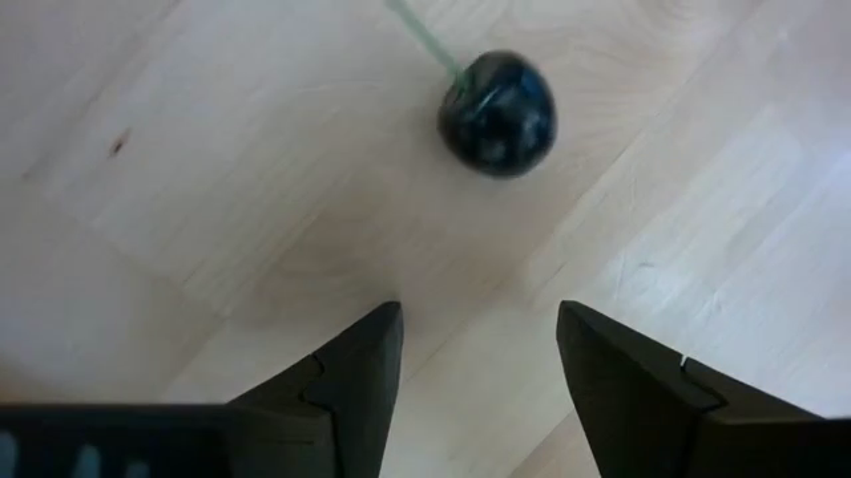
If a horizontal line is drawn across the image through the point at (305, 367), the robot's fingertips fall above it.
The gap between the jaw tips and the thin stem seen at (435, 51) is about 3 in.
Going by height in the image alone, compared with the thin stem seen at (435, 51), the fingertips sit lower.
